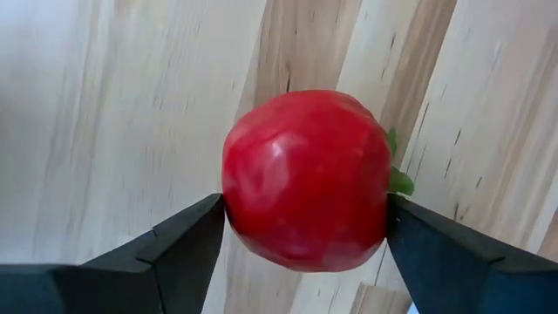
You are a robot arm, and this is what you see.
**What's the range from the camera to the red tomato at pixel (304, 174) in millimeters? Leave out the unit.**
82

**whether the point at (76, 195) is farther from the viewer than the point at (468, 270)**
yes

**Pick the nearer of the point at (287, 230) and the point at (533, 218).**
point at (287, 230)

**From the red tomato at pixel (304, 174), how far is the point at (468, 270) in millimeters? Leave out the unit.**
46

